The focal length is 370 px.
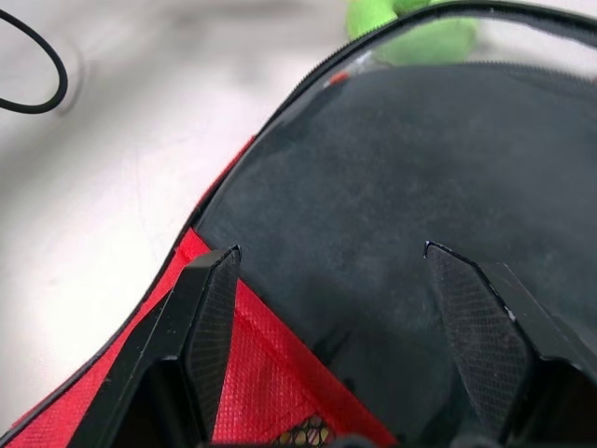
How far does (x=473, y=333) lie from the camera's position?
8.0 centimetres

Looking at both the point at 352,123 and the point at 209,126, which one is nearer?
the point at 352,123

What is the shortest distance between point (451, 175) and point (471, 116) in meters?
0.04

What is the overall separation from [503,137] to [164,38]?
0.786 feet

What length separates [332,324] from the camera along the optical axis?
124 millimetres

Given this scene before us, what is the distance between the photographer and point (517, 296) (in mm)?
72

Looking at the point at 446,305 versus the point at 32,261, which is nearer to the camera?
the point at 446,305

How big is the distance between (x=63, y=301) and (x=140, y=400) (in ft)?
0.49

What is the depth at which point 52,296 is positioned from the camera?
182 mm

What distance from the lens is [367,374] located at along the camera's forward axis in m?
0.12

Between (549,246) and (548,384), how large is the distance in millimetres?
83

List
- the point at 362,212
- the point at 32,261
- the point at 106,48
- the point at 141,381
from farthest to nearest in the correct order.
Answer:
1. the point at 106,48
2. the point at 32,261
3. the point at 362,212
4. the point at 141,381

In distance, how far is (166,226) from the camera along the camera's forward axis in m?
0.19

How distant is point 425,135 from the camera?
15.6cm

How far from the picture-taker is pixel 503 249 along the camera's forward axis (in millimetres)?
128

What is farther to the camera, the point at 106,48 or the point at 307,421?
the point at 106,48

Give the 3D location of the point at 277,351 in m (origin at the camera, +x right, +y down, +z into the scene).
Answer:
(-0.005, 0.043, 0.123)

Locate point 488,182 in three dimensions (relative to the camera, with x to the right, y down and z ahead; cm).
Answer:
(7.7, -1.6, 14.5)

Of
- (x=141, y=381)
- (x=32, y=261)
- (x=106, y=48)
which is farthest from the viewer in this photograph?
(x=106, y=48)

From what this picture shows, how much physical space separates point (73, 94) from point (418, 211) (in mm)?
249

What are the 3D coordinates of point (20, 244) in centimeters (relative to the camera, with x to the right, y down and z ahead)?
(-15.2, 1.1, 20.2)

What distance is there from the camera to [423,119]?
0.16 metres

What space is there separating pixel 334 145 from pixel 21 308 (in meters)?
0.17
